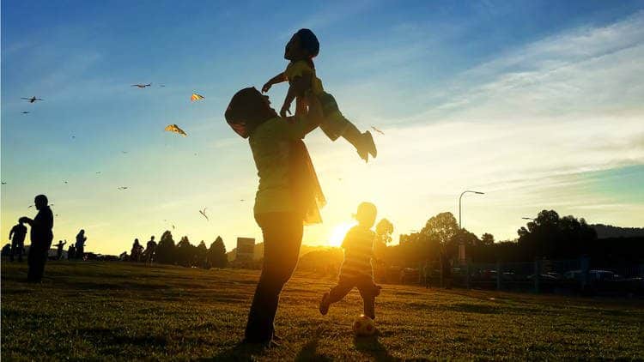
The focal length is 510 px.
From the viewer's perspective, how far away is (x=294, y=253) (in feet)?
17.1

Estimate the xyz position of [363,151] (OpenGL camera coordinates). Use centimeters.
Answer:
(39, 28, -482)

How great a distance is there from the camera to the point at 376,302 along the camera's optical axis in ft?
44.4

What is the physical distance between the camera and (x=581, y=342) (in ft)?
21.4

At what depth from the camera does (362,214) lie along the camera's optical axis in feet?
26.4

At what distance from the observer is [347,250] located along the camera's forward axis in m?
7.76

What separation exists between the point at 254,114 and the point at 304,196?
103cm

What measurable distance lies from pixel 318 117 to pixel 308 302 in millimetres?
8409

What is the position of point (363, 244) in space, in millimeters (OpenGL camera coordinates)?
(633, -973, -7789)

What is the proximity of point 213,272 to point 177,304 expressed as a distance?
27.1 meters

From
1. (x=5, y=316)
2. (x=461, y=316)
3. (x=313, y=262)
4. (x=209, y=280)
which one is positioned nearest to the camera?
(x=5, y=316)

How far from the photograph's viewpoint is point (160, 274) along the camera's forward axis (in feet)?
76.7

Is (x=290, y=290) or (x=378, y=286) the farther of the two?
(x=290, y=290)

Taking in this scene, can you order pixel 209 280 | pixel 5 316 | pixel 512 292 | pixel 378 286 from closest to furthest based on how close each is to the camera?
pixel 5 316
pixel 378 286
pixel 209 280
pixel 512 292

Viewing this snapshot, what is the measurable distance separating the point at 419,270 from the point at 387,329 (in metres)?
40.0

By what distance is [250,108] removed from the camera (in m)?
5.43

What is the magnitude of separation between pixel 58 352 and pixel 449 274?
3923 cm

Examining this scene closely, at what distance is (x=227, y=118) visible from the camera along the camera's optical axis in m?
5.54

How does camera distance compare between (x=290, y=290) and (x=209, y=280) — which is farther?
(x=209, y=280)

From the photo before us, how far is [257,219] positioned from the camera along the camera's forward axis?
5246 mm

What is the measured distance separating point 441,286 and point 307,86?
1415 inches

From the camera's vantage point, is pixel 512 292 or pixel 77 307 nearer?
pixel 77 307

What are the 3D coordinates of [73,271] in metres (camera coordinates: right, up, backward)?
(-10.29, -3.75, -21.20)
